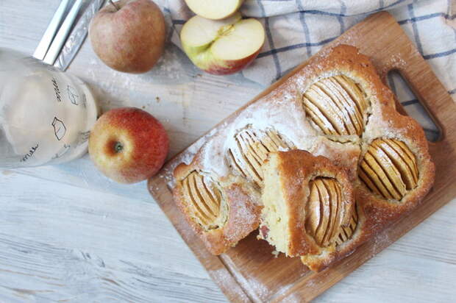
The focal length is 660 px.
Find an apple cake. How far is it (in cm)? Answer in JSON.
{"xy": [318, 129], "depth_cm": 59.0}
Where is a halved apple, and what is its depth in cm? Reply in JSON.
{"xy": [222, 43], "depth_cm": 60.5}
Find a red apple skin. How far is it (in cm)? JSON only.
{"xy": [132, 143], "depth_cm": 59.4}
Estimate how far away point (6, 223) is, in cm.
66.8
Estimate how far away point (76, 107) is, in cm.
60.0
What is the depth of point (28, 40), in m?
0.659
